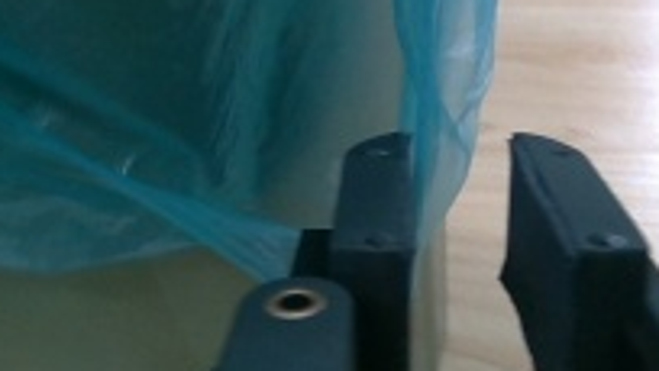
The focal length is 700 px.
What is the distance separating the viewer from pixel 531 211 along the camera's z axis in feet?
0.287

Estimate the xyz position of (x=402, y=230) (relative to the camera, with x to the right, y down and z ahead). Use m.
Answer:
(0.008, 0.005, 0.077)

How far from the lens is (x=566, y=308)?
75 millimetres

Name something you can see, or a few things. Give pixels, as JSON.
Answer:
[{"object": "bin", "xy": [40, 317]}]

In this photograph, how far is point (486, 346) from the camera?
0.203m

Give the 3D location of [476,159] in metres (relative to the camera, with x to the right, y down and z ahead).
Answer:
(0.057, -0.010, 0.268)

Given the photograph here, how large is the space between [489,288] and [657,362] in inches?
6.11

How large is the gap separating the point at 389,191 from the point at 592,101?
22.2 centimetres

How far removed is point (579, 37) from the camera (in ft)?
1.050

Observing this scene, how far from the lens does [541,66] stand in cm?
30.8

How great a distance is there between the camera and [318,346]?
0.214 ft

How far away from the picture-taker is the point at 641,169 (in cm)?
24.3

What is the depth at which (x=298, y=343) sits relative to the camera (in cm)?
6.6
